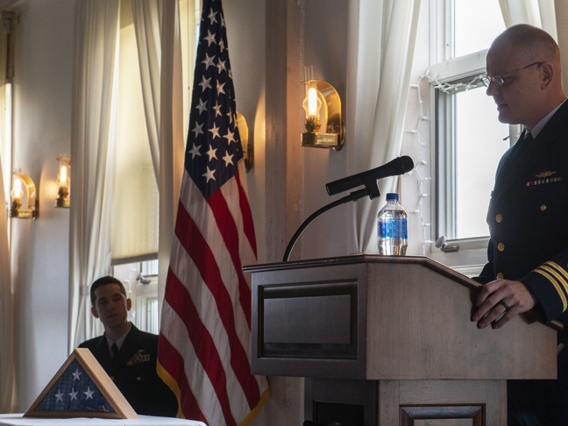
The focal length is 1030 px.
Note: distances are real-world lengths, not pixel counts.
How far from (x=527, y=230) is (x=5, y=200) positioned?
6.17 meters

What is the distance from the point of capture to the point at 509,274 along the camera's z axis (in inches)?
96.3

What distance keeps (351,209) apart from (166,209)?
1.49 m

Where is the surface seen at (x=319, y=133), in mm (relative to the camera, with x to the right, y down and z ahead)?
(153, -342, 4454)

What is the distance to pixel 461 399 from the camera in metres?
1.98

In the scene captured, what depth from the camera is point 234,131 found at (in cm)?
501

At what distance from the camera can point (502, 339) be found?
77.4 inches

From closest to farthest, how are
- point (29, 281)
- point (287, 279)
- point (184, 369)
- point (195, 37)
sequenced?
point (287, 279), point (184, 369), point (195, 37), point (29, 281)

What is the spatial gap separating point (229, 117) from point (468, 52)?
1.36m

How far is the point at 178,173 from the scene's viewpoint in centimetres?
557

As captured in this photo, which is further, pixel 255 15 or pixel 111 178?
pixel 111 178

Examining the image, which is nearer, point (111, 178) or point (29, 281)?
point (111, 178)

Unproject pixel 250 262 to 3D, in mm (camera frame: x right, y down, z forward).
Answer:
(-158, 232, 4854)

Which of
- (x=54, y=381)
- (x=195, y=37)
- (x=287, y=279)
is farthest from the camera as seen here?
(x=195, y=37)

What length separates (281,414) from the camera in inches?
186

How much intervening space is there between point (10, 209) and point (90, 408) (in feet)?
13.7

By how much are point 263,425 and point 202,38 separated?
1895 millimetres

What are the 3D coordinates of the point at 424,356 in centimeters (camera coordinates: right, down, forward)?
(26, 26, 188)

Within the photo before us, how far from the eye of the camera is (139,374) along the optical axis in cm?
495

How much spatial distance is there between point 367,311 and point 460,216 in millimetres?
2279

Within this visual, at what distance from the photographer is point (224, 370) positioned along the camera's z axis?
4787 mm

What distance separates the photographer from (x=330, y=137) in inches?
176

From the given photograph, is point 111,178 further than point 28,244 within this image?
No
